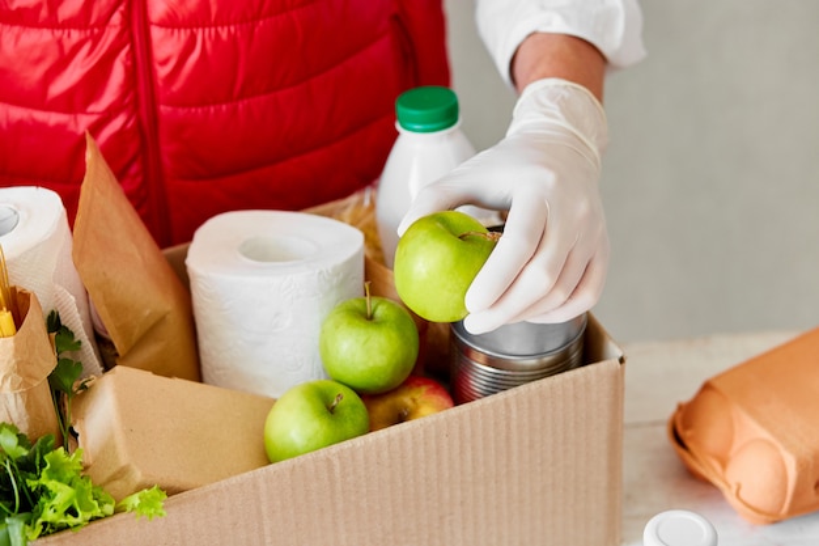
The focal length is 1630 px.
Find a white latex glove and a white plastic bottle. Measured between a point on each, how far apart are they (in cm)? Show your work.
White latex glove: pixel (537, 207), depth ≈ 110.7 cm
White plastic bottle: pixel (419, 156), depth ≈ 121.2 cm
Difference in the image plane ≈ 9.0 cm
Depth difference = 121.2 - 110.7 = 10.5 cm
Straight-line distance = √(difference in the image plane² + depth difference²) = √(9.0² + 10.5²) = 13.8 cm
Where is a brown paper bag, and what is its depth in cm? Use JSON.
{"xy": [131, 279], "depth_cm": 111.8}
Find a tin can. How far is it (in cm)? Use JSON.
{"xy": [512, 355], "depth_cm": 110.0}
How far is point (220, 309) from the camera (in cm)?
114.3
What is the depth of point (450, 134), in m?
1.217
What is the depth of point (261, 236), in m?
1.189
